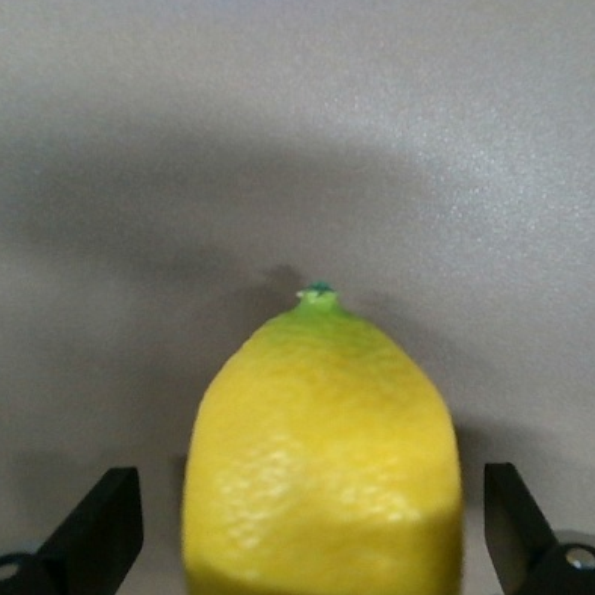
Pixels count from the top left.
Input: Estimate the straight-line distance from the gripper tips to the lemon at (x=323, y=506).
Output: 2.6 inches.
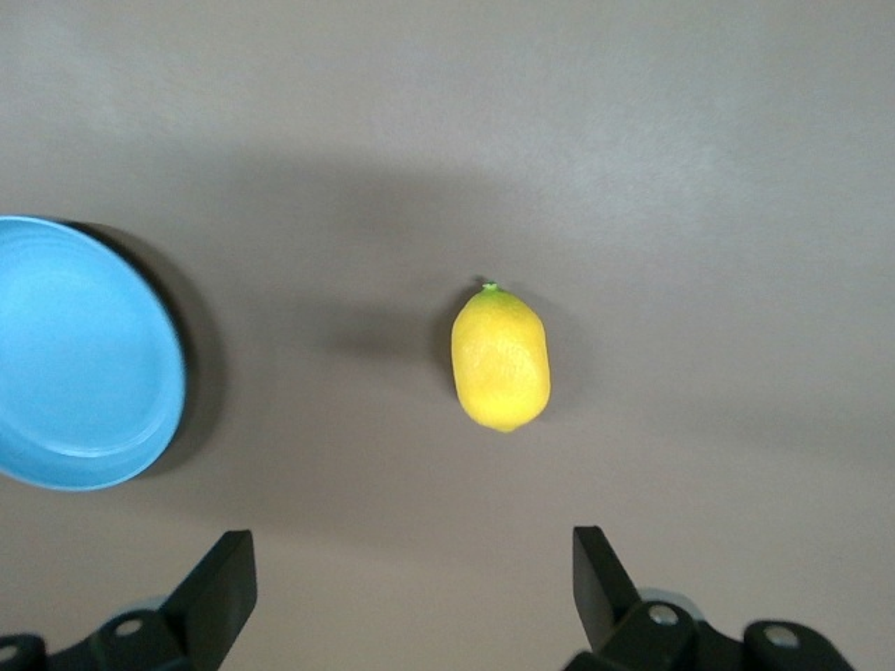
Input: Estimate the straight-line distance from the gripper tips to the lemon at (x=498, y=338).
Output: 6.3 inches.
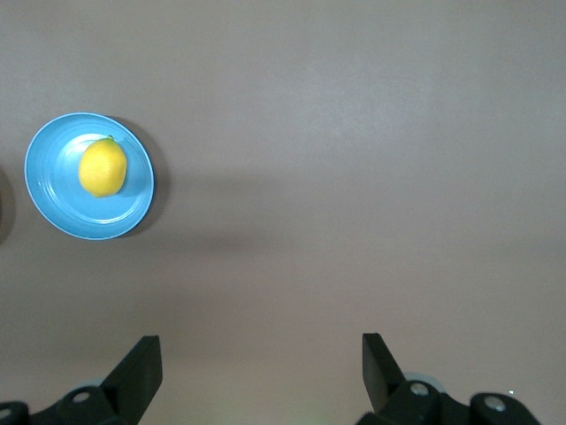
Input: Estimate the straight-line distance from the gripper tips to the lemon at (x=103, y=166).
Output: 16.8 inches.
